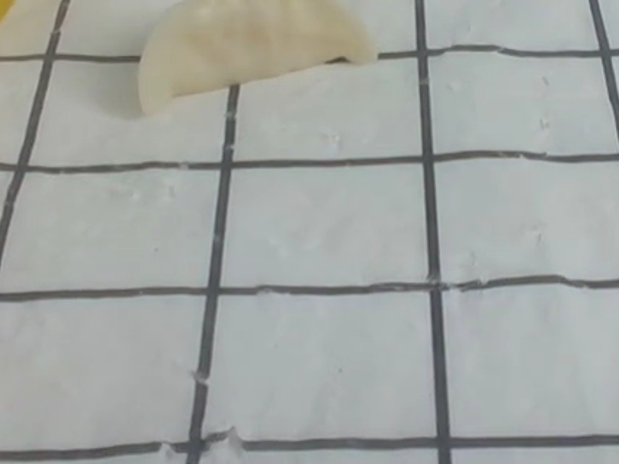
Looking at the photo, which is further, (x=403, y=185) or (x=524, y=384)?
(x=403, y=185)

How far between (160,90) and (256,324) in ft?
0.256

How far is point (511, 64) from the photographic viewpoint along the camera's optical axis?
1.074 feet

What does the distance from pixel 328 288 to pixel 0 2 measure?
0.133 m

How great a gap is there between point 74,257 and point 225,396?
2.07 inches

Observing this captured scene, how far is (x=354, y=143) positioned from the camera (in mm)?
311

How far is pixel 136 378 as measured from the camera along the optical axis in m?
0.268

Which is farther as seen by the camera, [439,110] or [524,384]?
[439,110]

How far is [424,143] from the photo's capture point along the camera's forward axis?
0.310 metres

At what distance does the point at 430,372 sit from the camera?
26.4 cm

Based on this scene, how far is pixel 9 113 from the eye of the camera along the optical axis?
1.070 feet

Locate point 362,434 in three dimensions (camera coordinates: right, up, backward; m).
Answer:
(0.010, -0.039, -0.255)

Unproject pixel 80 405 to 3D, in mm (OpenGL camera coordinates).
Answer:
(-45, -34, -264)

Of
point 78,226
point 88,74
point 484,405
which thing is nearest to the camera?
point 484,405

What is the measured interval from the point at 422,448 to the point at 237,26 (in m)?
0.121

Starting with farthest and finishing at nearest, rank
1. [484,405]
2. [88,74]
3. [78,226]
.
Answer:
[88,74], [78,226], [484,405]

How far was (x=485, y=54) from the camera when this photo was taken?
1.085 feet

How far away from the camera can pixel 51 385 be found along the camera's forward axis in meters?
0.268

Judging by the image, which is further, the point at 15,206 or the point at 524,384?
the point at 15,206

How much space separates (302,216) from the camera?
296 mm

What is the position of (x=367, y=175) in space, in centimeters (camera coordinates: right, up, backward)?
(1.3, 1.3, -30.3)

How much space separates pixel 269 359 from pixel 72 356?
1.58 inches

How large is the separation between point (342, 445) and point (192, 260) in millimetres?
59
